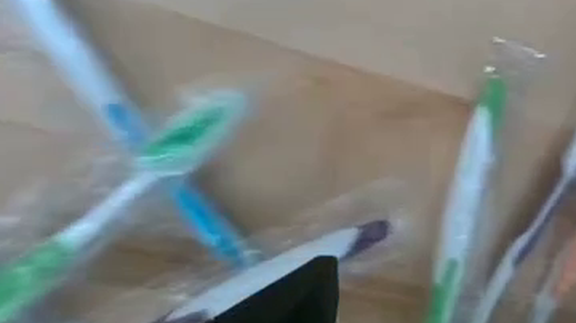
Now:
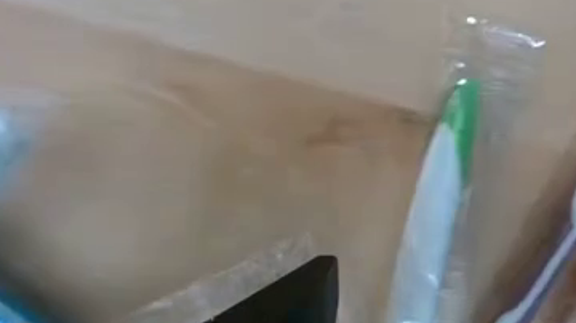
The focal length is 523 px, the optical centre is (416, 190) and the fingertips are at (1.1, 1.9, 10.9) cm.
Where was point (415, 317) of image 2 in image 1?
[461, 233]
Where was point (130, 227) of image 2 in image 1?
[285, 164]
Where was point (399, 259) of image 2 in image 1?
[450, 195]
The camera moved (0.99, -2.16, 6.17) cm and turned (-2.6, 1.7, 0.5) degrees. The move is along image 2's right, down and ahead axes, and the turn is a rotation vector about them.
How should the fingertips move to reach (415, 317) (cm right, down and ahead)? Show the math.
Same point in image 1: (461, 233)
Lens distortion: small
Without the rotation = (461, 233) rotated by (2.6, -1.7, -0.5) degrees = (446, 209)
Disparity in y = 209 - 317 = -108 px
Pixels from centre = 209 - 190 = 19 px
Depth = (focal length * move down - pixels from centre * move ahead) / disparity = (523 * (-2.16) - 19 * 6.17) / (-108) = (-1129.68 - 117.23) / (-108) = -1246.91 / (-108) = 11.5 cm
Right of the camera = (x - centre x) * depth / focal length = (415 - 416) * 11.5 / 523 = 0.0 cm
Down from the camera = (y - centre y) * depth / focal length = (317 - 190) * 11.5 / 523 = 2.8 cm
From the fingertips = (right, down, depth) - fingertips = (0.0, 2.8, 11.5) - (1.1, 1.9, 10.9) = (-1.1, 0.9, 0.6) cm
Between the fingers? maybe
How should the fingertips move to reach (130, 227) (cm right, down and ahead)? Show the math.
Same point in image 1: (285, 164)
Lens distortion: small
Without the rotation = (285, 164) rotated by (2.6, -1.7, -0.5) degrees = (268, 141)
Disparity in x = 268 - 130 = 138 px
Pixels from centre = 268 - 416 = -148 px
Depth = (focal length * move right - pixels from centre * move ahead) / disparity = (523 * 0.99 - (-148) * 6.17) / 138 = (517.77 - (-913.16)) / 138 = 1430.93 / 138 = 10.4 cm
Right of the camera = (x - centre x) * depth / focal length = (130 - 416) * 10.4 / 523 = -5.7 cm
Down from the camera = (y - centre y) * depth / focal length = (227 - 190) * 10.4 / 523 = 0.7 cm
From the fingertips = (right, down, depth) - fingertips = (-5.7, 0.7, 10.4) - (1.1, 1.9, 10.9) = (-6.8, -1.2, -0.5) cm
Between the fingers? no
